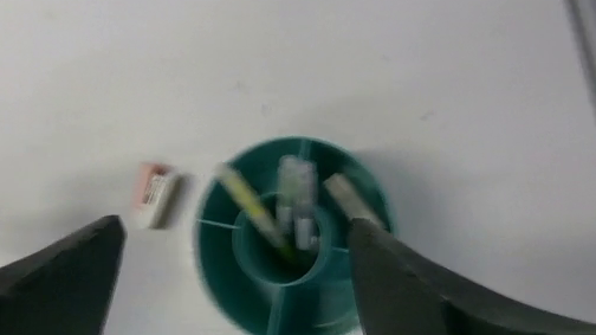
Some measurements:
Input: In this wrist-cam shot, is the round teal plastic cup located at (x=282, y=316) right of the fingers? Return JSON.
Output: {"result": true}
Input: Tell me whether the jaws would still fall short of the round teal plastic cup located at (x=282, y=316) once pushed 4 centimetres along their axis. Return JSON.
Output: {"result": true}
